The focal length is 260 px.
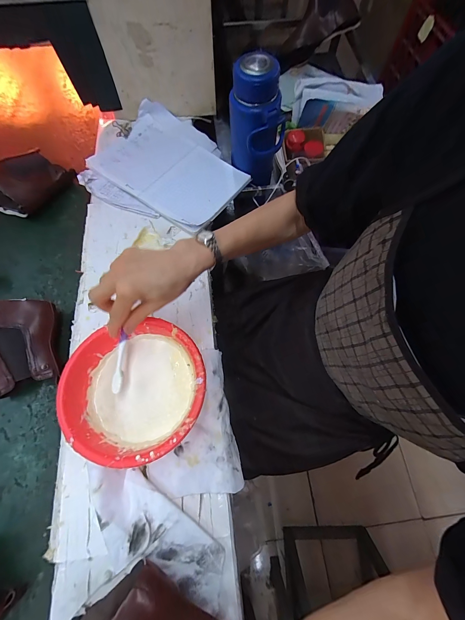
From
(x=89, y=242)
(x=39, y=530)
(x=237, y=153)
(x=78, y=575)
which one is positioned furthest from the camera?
(x=237, y=153)

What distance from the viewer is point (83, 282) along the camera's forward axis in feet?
1.584

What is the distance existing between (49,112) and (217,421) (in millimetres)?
908

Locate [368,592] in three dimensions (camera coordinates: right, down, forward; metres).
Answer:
(0.136, 0.284, 0.260)

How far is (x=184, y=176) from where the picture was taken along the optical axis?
22.93 inches

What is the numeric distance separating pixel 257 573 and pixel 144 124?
1.450 meters

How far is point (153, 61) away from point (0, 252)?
517 millimetres

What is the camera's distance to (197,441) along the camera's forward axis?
385 mm

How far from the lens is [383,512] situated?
3.221 ft

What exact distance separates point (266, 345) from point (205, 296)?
5.74 inches

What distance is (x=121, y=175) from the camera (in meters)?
0.559

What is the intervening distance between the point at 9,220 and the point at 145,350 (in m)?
0.469

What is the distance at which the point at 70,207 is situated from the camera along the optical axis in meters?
0.567

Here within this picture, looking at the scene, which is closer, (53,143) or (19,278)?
(19,278)

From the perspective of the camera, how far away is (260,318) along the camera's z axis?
1.703 feet

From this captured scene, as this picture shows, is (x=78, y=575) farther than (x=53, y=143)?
No

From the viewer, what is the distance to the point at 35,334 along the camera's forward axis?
0.423m

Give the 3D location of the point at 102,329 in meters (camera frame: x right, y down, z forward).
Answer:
(-0.191, 0.028, 0.380)

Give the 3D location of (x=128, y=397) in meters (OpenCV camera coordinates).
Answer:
(-0.158, 0.133, 0.390)

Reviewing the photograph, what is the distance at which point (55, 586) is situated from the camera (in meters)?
0.327

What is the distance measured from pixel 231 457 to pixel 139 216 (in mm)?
484

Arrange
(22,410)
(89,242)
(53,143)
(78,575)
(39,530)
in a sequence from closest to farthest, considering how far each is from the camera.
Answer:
(78,575) < (39,530) < (22,410) < (89,242) < (53,143)
